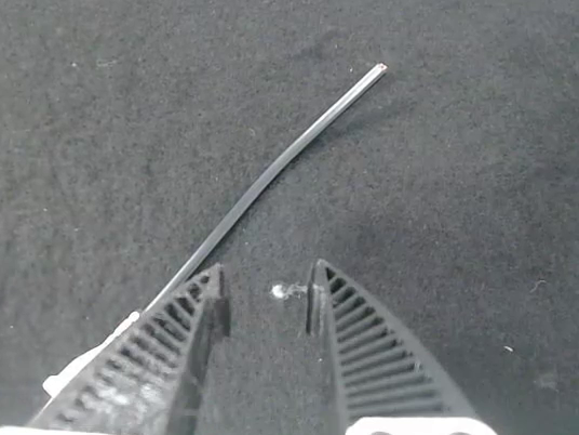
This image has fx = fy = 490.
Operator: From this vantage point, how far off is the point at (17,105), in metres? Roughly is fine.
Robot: 0.22 m
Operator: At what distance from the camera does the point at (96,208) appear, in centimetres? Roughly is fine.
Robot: 20 cm
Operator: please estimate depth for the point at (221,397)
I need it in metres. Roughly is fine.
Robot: 0.17 m
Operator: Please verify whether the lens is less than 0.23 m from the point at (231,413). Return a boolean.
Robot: True
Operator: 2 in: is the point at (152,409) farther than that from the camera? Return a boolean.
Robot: True
